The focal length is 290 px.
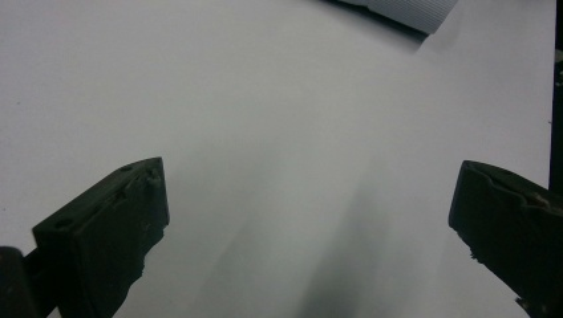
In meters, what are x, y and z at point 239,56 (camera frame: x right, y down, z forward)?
(-0.029, -0.071, 0.197)

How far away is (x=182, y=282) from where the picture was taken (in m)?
0.121

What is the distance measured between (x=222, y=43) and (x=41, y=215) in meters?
0.146

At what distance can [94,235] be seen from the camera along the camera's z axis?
60 mm

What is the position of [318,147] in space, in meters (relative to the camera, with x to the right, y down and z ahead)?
(0.021, -0.007, 0.163)

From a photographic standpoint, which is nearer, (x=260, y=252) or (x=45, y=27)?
(x=260, y=252)

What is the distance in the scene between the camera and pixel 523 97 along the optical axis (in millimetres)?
202

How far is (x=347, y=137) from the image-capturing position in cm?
16.9

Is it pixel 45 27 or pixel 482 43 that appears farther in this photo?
pixel 482 43

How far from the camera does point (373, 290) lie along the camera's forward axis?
0.126 m

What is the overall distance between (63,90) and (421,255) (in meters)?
0.215

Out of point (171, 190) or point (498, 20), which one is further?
point (498, 20)

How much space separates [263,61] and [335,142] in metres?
0.078

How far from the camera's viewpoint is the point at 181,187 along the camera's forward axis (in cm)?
14.3

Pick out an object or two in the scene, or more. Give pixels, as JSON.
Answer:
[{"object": "cloth", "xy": [410, 11]}]

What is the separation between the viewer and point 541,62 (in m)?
0.226

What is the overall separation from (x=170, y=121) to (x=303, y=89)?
84 millimetres

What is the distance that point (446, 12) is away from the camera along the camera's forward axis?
21.0 cm
